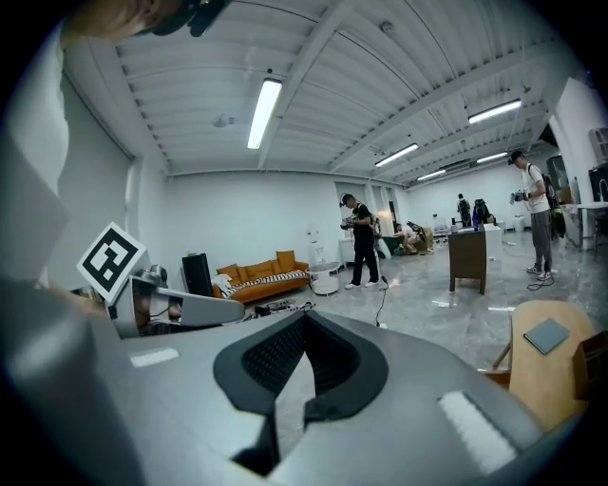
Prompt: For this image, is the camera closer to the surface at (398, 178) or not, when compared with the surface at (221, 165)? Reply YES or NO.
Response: NO

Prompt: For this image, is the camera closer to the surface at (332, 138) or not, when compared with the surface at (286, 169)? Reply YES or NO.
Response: YES

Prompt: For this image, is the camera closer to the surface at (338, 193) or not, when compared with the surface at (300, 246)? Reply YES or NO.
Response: NO

